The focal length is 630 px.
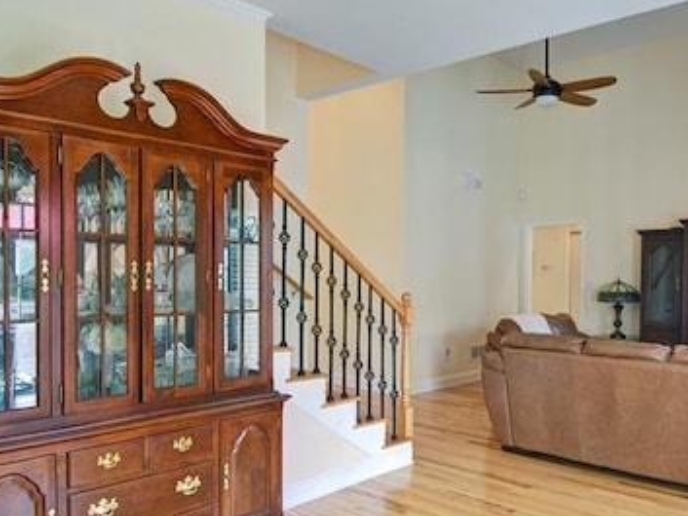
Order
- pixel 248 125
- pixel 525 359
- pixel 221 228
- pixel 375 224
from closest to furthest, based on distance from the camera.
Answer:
pixel 221 228 → pixel 248 125 → pixel 525 359 → pixel 375 224

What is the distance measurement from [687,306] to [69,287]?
20.1 ft

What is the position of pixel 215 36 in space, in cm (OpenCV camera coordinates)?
(-66, -118, 360)

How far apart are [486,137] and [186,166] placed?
6.05 metres

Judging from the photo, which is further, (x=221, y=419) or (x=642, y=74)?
(x=642, y=74)

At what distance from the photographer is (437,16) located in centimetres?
358

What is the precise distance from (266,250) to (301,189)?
2.31m

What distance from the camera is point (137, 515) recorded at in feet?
9.28

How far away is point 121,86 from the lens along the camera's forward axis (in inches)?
131

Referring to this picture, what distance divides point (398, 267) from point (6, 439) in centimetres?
508

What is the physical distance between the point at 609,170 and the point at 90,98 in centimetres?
669

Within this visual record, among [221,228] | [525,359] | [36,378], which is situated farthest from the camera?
[525,359]

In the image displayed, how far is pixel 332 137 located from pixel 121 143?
4310 millimetres

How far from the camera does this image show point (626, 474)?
4.14m

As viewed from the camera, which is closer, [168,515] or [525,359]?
[168,515]

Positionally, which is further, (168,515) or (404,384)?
(404,384)

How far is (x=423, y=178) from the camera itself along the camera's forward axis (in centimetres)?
754

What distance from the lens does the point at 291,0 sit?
3.51 meters

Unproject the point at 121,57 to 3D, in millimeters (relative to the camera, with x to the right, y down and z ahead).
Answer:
(-1028, -952, 3289)

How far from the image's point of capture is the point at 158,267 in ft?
9.88

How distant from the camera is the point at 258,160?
329 cm

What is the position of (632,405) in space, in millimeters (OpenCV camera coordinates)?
(1921, 989, 3908)

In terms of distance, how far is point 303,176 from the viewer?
5.59 m
